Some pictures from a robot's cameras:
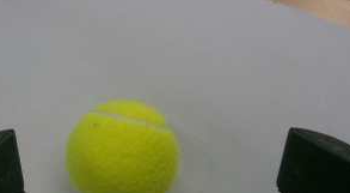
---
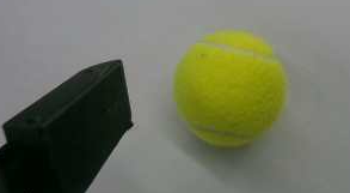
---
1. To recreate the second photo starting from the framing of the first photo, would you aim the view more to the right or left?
left
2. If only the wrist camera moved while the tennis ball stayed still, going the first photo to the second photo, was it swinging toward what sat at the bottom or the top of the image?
the bottom
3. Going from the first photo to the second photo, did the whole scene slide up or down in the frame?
up
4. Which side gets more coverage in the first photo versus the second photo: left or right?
right
